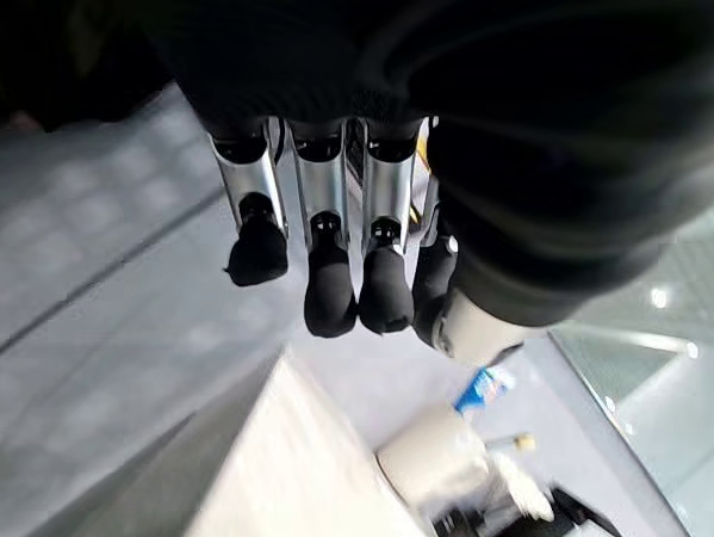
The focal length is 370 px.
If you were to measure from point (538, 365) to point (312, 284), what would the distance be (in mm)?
525

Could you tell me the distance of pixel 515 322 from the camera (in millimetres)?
82

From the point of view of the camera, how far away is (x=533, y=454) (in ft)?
1.779

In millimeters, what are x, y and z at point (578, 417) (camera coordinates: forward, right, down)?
(559, 336, 226)

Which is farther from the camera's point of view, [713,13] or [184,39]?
[184,39]

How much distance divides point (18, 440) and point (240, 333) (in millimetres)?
265

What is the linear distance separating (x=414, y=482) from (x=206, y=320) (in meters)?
0.324

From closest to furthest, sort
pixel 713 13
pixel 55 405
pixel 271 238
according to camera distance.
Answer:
pixel 713 13 → pixel 271 238 → pixel 55 405

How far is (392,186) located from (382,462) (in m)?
0.446

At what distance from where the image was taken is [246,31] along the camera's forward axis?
5.7 centimetres

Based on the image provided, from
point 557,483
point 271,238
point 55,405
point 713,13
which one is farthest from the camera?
point 557,483

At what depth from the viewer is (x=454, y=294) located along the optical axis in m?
0.092

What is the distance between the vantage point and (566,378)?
1.834 ft

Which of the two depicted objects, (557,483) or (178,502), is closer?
(178,502)

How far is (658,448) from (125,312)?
79.7 centimetres

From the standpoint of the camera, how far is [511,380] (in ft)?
1.780

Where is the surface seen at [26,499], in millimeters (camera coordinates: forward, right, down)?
(412, -376, 263)

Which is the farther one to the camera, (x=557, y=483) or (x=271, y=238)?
(x=557, y=483)

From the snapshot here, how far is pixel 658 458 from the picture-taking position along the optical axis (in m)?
0.575

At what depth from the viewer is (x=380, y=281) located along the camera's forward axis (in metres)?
0.130

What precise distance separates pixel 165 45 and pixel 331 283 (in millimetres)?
83

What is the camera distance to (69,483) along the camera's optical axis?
42.2 centimetres

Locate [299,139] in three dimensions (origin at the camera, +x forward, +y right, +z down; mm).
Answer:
(124, -19, -42)
